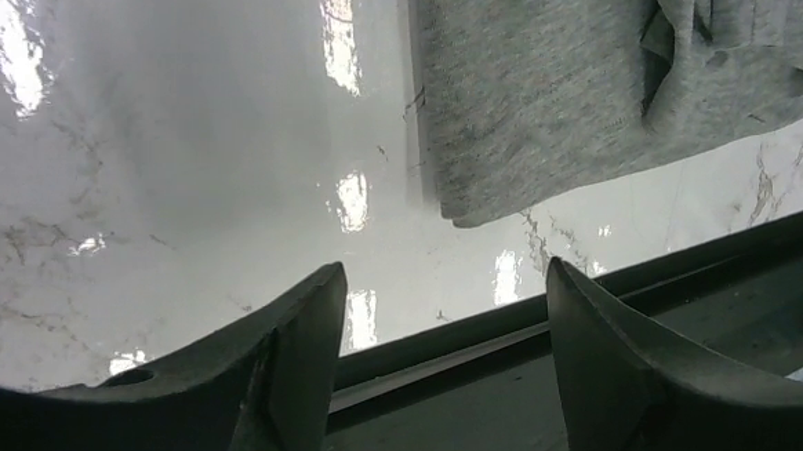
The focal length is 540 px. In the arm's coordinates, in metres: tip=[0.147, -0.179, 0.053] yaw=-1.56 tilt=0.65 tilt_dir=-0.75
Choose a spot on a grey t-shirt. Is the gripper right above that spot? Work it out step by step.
Grey t-shirt: pixel (627, 24)
Going straight down, the gripper lands at: (381, 214)
Gap right in the picture ≈ 0.097 m
Gap up in the picture ≈ 0.059 m
Picture right, in the arm's axes = (cos(yaw), sin(yaw)) = (cos(-1.56), sin(-1.56)) = (0.011, -1.000)
Picture up, in the arm's axes = (-sin(yaw), cos(yaw)) = (1.000, 0.011)
Move = gap right × picture right + gap up × picture up = 0.097 × (0.011, -1.000) + 0.059 × (1.000, 0.011) = (0.060, -0.096) m
Goal = tip + move = (0.147, -0.179) + (0.060, -0.096) = (0.207, -0.275) m
Length of the move = √(0.060² + (-0.096)²) = 0.113 m
Lined up (within 0.02 m)? 0.113 ≥ 0.02, so no
